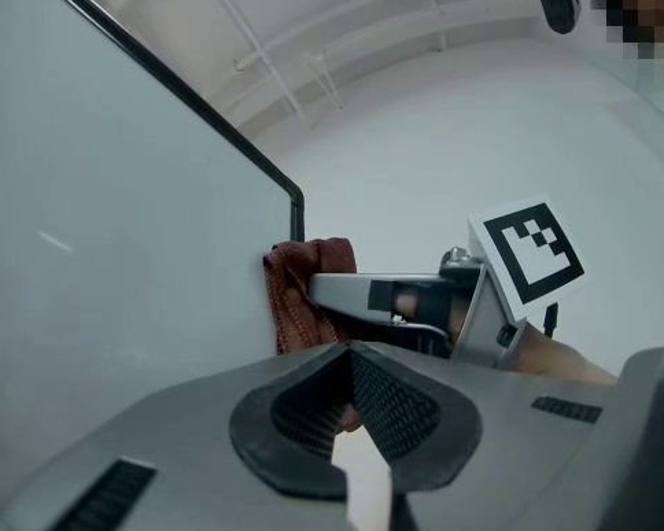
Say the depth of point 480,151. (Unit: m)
roughly 0.657 meters
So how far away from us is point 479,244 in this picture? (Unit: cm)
roughly 10.0 centimeters
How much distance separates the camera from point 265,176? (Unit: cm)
roughly 19.4 centimeters
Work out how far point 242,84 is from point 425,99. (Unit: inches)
roughly 59.7 inches
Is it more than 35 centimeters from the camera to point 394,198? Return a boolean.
true
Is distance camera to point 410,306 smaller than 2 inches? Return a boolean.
false
